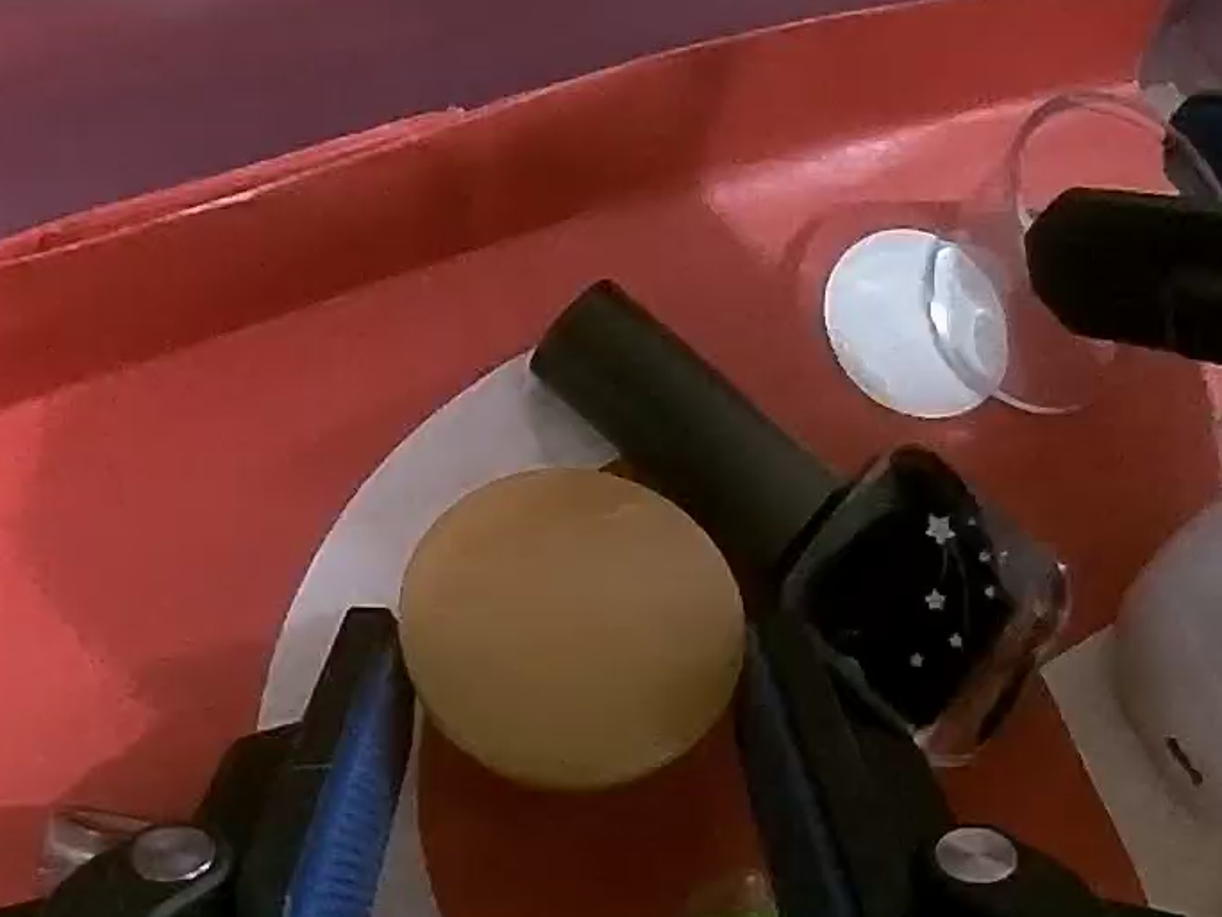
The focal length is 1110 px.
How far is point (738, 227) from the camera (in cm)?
16.7
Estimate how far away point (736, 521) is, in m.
0.135
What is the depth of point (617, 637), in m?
0.115
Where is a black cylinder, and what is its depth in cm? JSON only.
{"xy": [667, 401], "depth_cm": 13.9}
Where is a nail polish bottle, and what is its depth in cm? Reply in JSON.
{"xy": [922, 608], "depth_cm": 12.7}
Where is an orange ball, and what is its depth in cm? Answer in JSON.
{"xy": [570, 628], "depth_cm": 11.5}
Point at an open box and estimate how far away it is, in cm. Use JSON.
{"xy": [4, 61], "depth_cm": 10.9}
